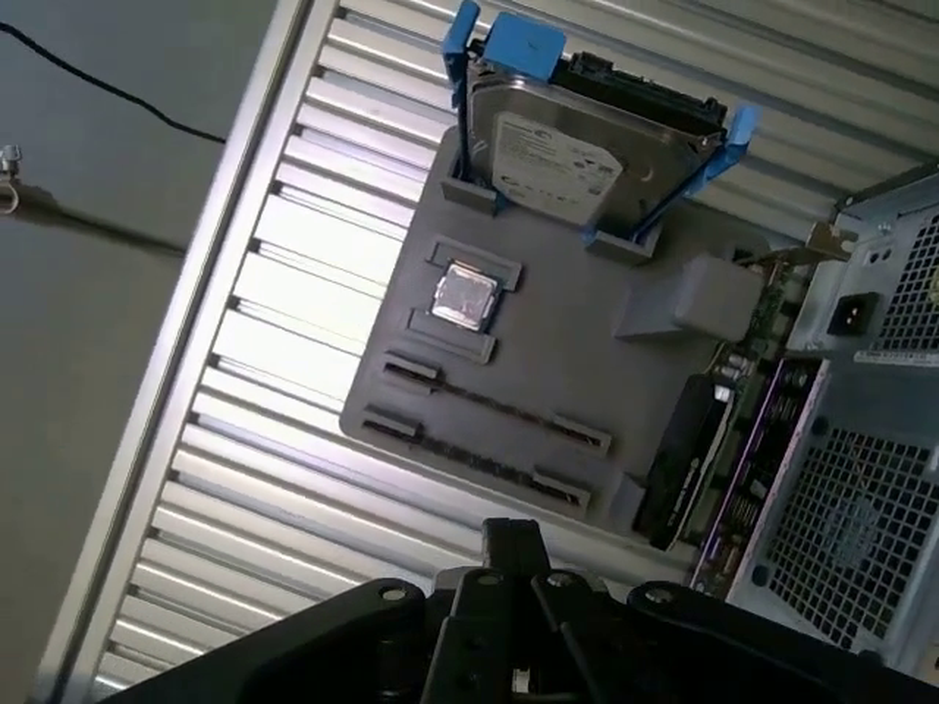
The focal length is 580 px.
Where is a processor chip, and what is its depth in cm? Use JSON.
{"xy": [464, 297], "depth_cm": 34.8}
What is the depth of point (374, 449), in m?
0.37
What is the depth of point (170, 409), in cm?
37.1
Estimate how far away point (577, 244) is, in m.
0.36
